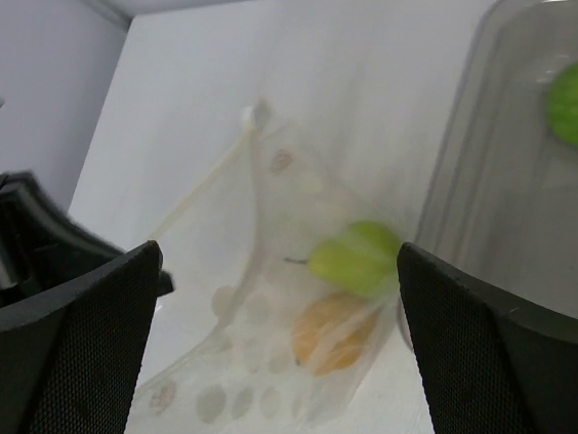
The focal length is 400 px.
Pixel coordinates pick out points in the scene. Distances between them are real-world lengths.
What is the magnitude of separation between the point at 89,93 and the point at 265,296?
0.58 metres

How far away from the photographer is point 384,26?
50.5 cm

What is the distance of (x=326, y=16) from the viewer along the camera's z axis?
1.816 ft

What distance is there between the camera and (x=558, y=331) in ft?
0.23

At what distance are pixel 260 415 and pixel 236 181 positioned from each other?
0.30m

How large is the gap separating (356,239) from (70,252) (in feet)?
0.98

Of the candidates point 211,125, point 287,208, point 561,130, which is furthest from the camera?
point 211,125

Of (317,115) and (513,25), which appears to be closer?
(513,25)

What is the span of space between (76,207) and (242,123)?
0.40m

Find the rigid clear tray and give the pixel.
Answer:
[479, 176]

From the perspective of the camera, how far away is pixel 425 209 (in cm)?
41.0

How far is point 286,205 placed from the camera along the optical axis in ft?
1.69

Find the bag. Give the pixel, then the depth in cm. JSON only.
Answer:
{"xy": [243, 380], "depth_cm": 48.2}

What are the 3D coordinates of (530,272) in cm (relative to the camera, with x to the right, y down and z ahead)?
(21.6, 4.9, 36.0)

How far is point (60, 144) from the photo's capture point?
0.76 meters

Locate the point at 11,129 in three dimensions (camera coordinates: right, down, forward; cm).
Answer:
(-49.5, -15.6, 69.0)

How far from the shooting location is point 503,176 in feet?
1.28

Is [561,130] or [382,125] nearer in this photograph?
[561,130]

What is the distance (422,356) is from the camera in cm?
11.7
